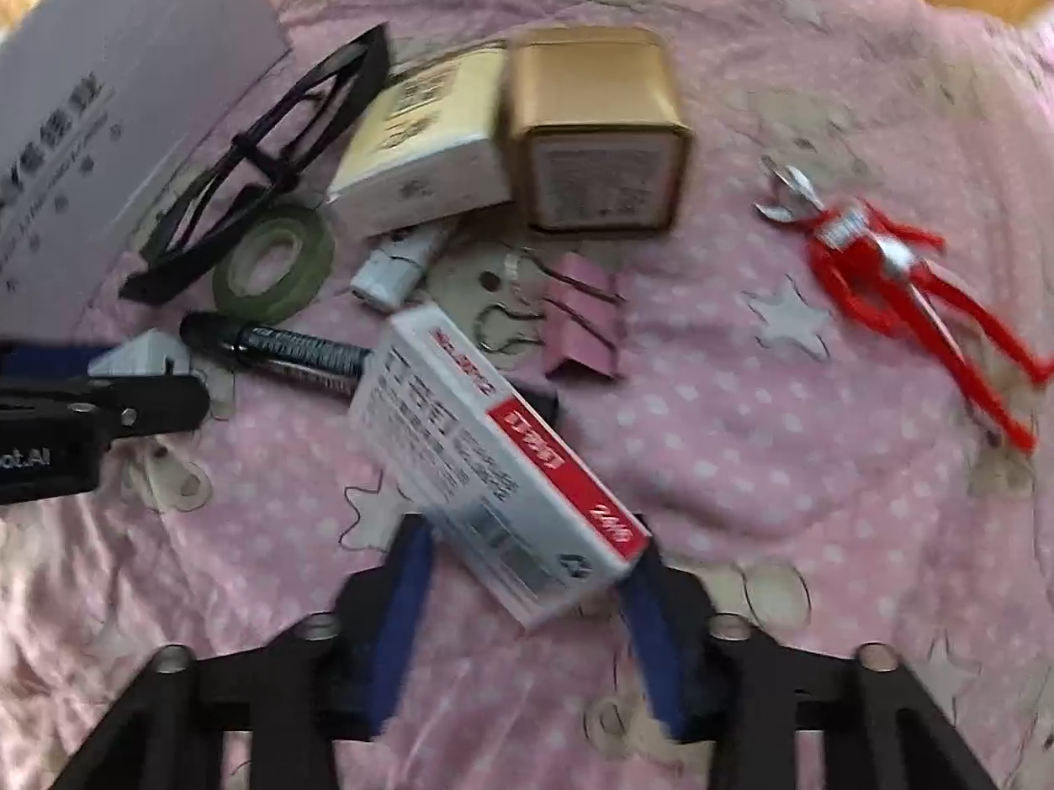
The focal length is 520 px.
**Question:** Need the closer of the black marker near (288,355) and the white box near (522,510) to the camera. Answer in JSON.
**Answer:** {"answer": "white box"}

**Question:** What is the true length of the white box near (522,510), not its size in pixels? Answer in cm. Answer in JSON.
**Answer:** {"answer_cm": 6.3}

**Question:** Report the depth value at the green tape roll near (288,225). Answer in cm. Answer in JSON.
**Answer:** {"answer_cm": 14.7}

